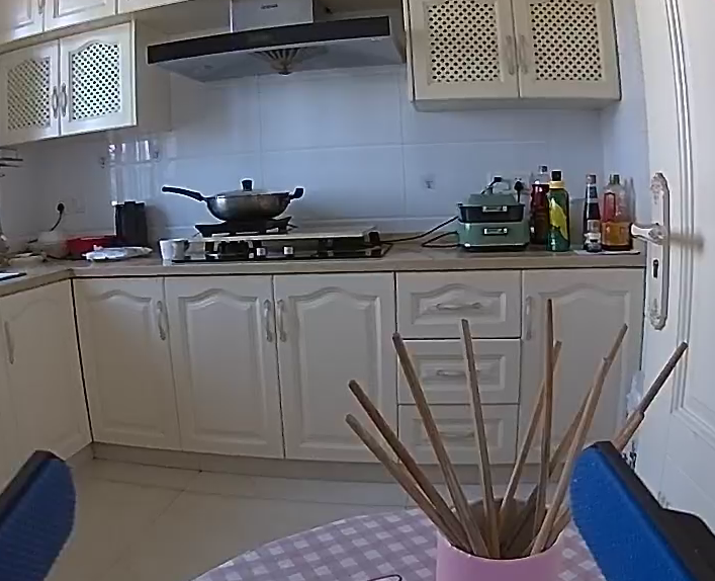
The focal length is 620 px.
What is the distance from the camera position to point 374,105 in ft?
7.864

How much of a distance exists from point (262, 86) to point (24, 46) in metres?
1.088

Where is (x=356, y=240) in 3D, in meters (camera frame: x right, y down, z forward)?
(-0.003, -0.172, 2.146)

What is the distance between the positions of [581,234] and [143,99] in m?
1.752

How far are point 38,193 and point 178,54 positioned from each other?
1136 millimetres

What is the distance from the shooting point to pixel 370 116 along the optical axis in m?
2.409

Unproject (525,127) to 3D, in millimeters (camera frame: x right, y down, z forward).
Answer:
(655, -628, 2310)

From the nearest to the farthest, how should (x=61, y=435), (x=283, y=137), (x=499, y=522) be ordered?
1. (x=499, y=522)
2. (x=61, y=435)
3. (x=283, y=137)

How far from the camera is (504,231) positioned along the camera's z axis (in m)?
2.022

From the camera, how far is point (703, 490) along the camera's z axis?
0.776 metres

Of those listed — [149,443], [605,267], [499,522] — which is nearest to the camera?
[499,522]

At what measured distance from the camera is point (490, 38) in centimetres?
203.6

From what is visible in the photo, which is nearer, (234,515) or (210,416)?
(234,515)

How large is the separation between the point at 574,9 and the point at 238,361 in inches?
67.49

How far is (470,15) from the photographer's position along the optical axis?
2030 millimetres

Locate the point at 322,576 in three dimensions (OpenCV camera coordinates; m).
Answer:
(-0.027, 0.240, 0.487)

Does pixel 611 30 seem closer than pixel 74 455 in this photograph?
Yes

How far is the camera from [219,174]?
253.4 cm

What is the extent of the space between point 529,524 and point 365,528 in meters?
0.220

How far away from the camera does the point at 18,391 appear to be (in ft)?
5.987

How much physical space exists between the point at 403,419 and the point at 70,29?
2000 millimetres

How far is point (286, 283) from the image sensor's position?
2031mm

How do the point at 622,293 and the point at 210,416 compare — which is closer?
the point at 622,293
